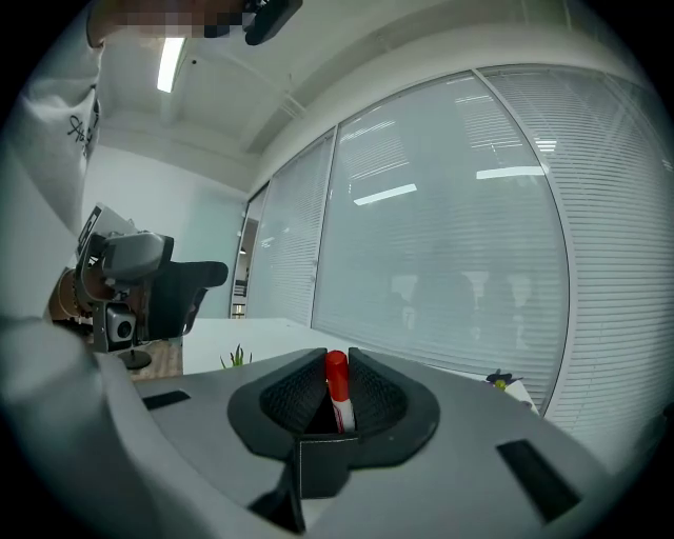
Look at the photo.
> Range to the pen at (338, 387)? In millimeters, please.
97 mm.
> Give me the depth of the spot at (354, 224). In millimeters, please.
787 mm.
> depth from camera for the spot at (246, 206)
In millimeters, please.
2336 mm.
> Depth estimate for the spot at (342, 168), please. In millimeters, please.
918 mm.
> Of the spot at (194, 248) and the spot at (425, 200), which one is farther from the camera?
The spot at (194, 248).
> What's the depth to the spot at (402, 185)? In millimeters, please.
638 mm.
